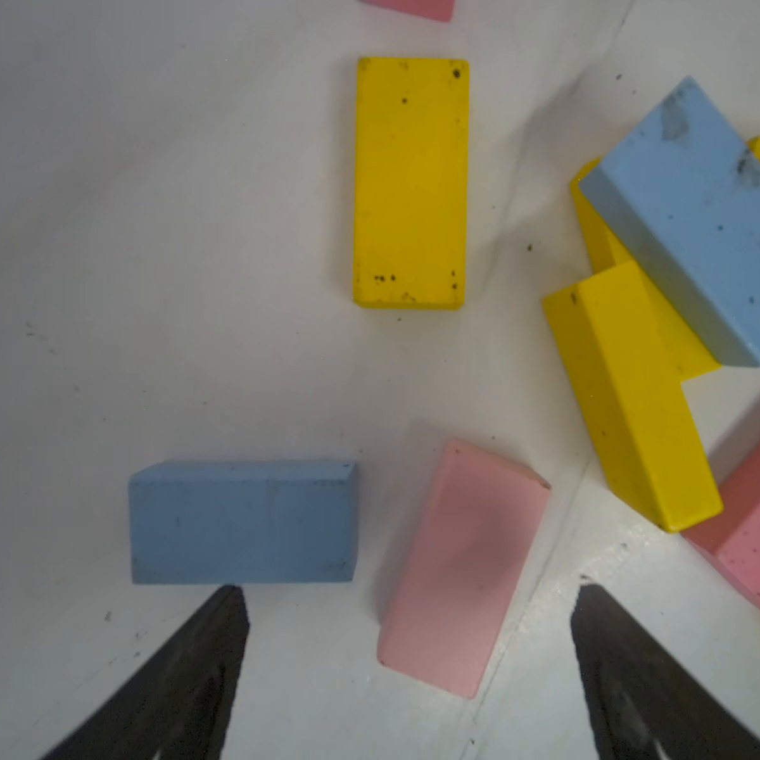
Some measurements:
- If my eyes are on the blue square block at (681, 191) and I'm where the camera is, should I glance left or right to spot the pale pink block at (487, 500)?
= left
- Sweeping across the picture rightward, which of the blue square block at (681, 191) or the pale pink block at (487, 500) gets touched first?
= the pale pink block
